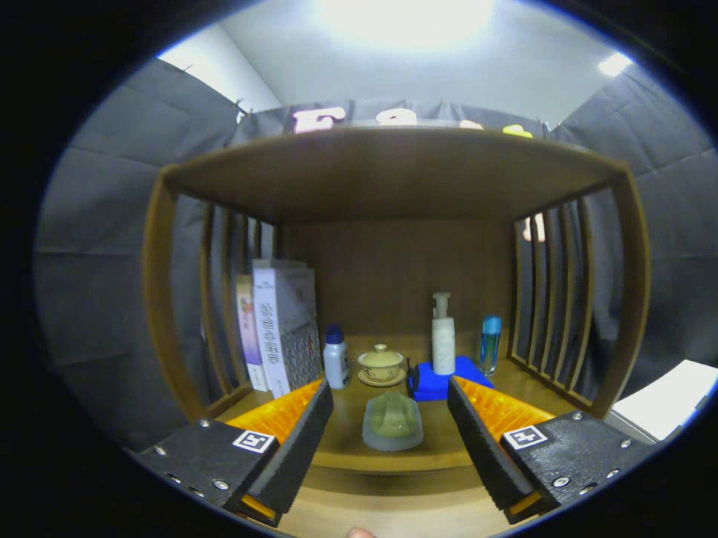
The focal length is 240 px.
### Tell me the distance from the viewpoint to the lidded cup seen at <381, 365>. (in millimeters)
375 mm

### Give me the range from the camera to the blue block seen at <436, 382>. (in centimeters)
35.4 cm

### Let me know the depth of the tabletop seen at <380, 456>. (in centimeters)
20.0 cm

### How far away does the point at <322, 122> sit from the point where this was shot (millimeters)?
1006 mm

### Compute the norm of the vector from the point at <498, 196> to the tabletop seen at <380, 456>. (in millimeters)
431 mm

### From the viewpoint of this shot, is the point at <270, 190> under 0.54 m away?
yep

